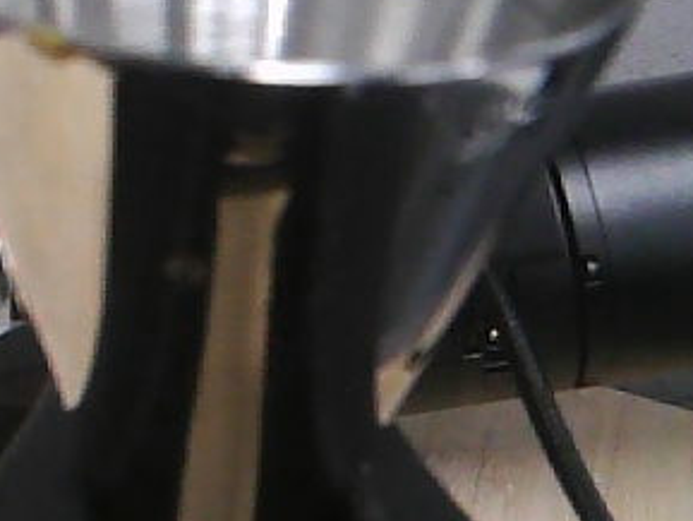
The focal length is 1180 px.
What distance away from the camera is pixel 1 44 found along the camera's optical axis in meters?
0.062

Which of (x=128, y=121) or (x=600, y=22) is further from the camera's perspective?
(x=600, y=22)

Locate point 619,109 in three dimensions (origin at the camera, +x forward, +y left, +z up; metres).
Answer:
(0.229, -0.051, 0.029)

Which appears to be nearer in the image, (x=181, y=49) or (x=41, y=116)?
(x=41, y=116)

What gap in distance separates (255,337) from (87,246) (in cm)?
1.1

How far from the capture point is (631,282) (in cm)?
22.1

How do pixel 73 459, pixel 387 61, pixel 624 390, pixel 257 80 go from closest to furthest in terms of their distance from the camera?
1. pixel 257 80
2. pixel 73 459
3. pixel 387 61
4. pixel 624 390

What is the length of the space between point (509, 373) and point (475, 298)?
0.018m

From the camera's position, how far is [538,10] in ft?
0.323

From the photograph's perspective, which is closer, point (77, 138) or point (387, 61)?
point (77, 138)

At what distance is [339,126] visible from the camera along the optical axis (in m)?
0.060

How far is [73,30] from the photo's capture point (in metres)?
0.094

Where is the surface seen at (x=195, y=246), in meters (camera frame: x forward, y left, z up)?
(0.066, 0.008, 0.001)

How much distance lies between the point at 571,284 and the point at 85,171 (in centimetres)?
16.6

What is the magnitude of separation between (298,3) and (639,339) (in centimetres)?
14.0

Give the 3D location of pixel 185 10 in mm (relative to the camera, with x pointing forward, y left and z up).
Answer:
(101, 14, 22)

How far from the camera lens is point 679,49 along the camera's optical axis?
538 mm

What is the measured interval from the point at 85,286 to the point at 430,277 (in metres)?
0.021

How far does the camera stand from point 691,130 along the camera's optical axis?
224 mm

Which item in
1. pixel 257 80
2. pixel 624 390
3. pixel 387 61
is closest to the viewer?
pixel 257 80

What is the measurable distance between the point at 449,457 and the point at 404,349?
0.196 meters

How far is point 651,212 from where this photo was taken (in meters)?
0.219

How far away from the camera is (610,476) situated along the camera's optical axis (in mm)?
275
